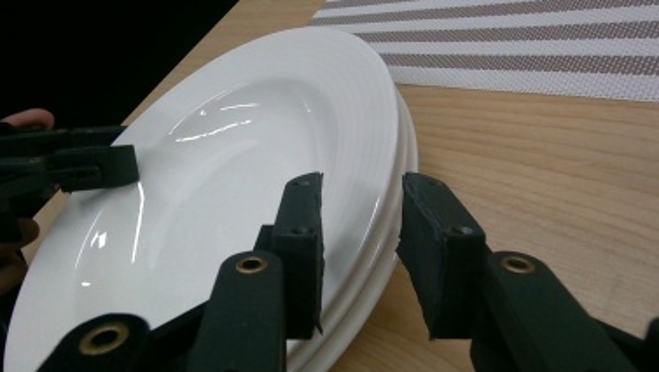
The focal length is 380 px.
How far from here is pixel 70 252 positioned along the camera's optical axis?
210mm

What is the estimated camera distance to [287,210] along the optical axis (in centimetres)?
8.3

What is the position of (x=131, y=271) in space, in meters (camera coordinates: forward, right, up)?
(0.211, -0.110, -0.048)

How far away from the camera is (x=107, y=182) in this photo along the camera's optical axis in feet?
0.707

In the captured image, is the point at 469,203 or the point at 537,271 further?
the point at 469,203

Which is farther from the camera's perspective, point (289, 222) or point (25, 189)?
point (25, 189)

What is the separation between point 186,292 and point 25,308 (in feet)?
0.259

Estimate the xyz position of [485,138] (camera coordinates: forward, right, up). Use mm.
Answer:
(176, 72, 22)

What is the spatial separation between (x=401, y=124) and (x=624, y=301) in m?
0.089

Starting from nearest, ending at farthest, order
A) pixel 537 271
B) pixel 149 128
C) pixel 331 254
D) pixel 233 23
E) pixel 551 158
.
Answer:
pixel 537 271
pixel 331 254
pixel 551 158
pixel 149 128
pixel 233 23

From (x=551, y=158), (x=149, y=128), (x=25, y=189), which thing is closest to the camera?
(x=551, y=158)

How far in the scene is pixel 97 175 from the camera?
0.694 feet

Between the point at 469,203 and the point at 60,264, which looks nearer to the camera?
the point at 469,203

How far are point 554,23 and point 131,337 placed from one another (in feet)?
0.752

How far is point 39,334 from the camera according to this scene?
0.587 ft

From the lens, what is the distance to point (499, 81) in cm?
19.1

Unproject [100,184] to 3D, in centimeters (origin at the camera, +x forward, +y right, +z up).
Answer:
(21.4, -12.9, 0.1)

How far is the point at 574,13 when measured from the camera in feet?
0.632

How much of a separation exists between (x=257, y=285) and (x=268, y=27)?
0.367 meters

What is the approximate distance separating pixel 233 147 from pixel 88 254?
99 millimetres

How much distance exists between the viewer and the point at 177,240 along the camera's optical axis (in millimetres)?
216

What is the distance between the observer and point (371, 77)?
154 millimetres
